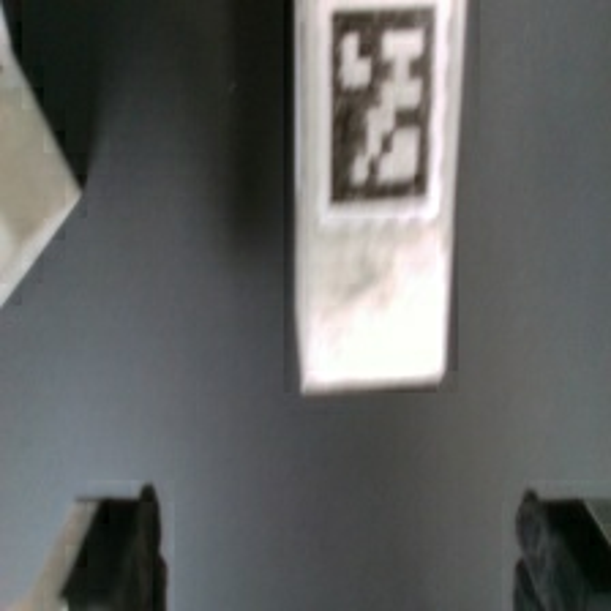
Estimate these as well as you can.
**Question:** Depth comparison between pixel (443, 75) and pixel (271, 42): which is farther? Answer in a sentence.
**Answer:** The more distant is pixel (271, 42).

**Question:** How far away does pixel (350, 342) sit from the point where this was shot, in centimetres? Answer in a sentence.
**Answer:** The depth is 8.7 cm.

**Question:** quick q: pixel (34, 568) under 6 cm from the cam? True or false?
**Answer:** False

